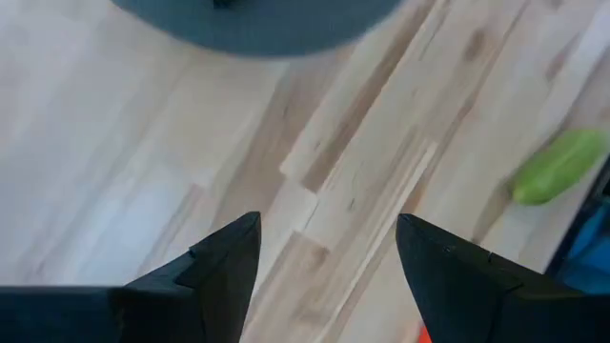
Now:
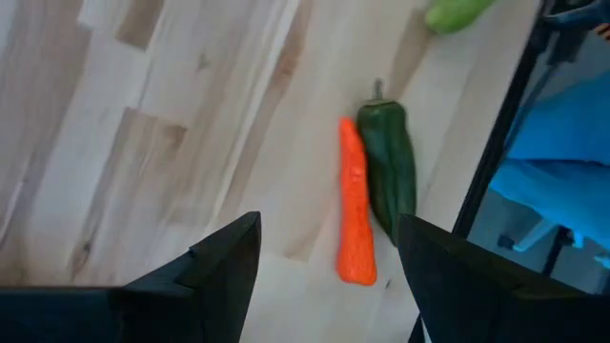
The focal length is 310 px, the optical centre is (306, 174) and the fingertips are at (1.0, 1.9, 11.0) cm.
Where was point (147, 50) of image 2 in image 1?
[317, 194]
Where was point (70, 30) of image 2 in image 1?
[272, 176]
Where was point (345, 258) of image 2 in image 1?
out of view
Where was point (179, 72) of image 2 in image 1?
[334, 211]
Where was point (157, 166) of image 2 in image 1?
[304, 275]
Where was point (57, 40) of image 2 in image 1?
[262, 181]
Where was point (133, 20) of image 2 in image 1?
[314, 172]
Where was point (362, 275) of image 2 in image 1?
out of view
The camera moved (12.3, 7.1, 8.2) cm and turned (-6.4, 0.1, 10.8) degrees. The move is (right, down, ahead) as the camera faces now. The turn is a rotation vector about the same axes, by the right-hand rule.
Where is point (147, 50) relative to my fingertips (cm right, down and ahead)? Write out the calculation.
Same point in image 1: (317, 194)
Lens distortion: small
Corrected for the turn = (317, 194) rotated by (6.4, -0.1, -10.8) degrees = (317, 157)
Shift in x = 317 - 147 = 170 px
Pixels from centre = 317 - 306 = 11 px
Depth = (focal length * move right - pixels from centre * move ahead) / shift = (310 * 12.3 - 11 * 8.2) / 170 = (3813 - 90.2) / 170 = 3722.8 / 170 = 21.9 cm
Right of the camera ~ -11.4 cm
Down from the camera ~ -8.9 cm
From the fingertips = (right, down, depth) - fingertips = (-11.4, -8.9, 21.9) - (1.0, 1.9, 11.0) = (-12.4, -10.8, 10.9) cm
Would the fingertips close on that exact spot? no
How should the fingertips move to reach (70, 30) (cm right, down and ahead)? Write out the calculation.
Same point in image 1: (272, 176)
Lens distortion: small
Corrected for the turn = (272, 176) rotated by (6.4, -0.1, -10.8) degrees = (269, 148)
Shift in x = 269 - 70 = 199 px
Pixels from centre = 269 - 306 = -37 px
Depth = (focal length * move right - pixels from centre * move ahead) / shift = (310 * 12.3 - (-37) * 8.2) / 199 = (3813 - (-303.4)) / 199 = 4116.4 / 199 = 20.7 cm
Right of the camera ~ -16.1 cm
Down from the camera ~ -9.8 cm
From the fingertips = (right, down, depth) - fingertips = (-16.1, -9.8, 20.7) - (1.0, 1.9, 11.0) = (-17.1, -11.7, 9.7) cm
Would the fingertips close on that exact spot? no
